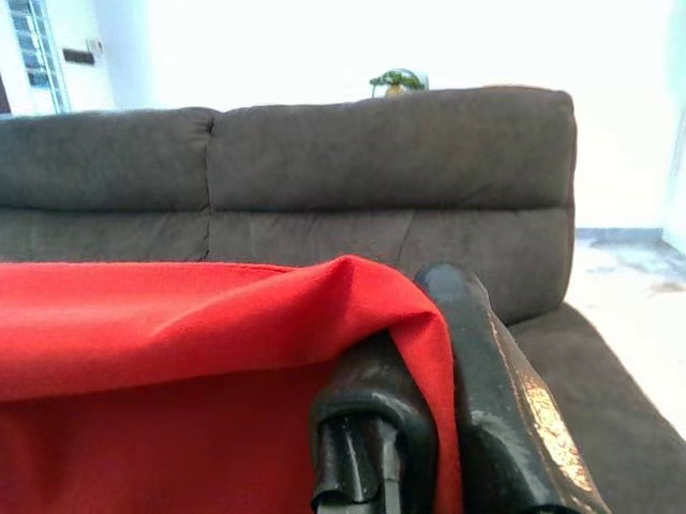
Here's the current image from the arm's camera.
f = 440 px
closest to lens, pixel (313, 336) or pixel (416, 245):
Pixel (313, 336)
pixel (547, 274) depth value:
763 millimeters
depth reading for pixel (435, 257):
770 millimeters
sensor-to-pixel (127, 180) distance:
888 millimeters
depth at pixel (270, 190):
840 millimeters
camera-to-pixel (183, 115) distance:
901 millimeters
